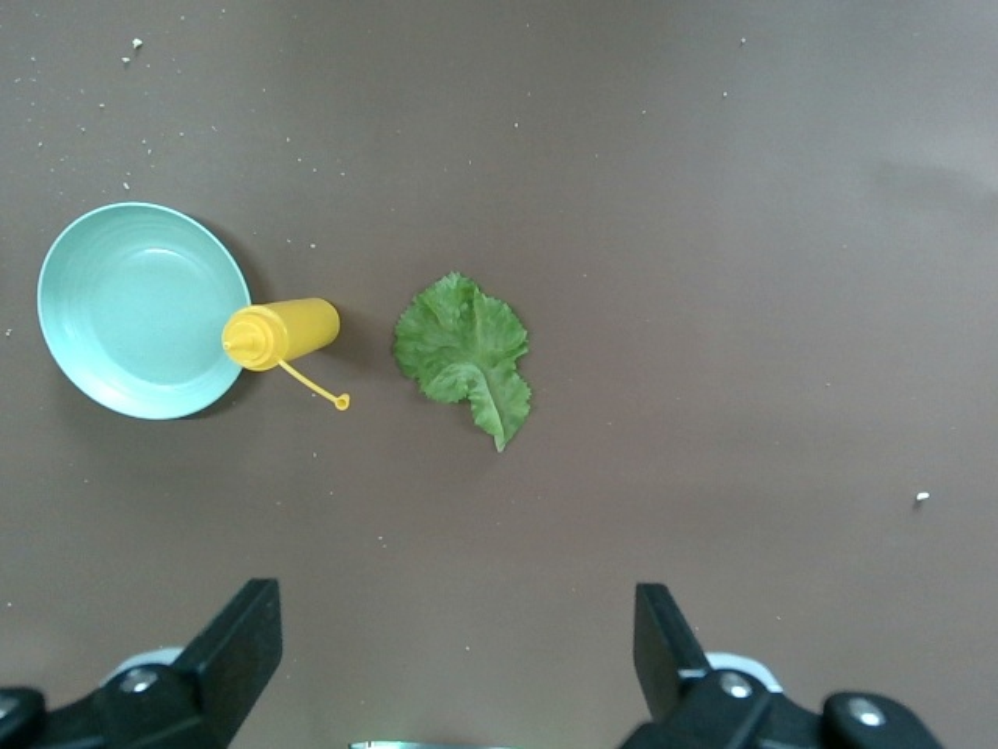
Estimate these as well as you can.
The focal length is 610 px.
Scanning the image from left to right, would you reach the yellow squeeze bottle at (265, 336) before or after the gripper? Before.
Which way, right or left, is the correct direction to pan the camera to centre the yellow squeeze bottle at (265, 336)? Left.
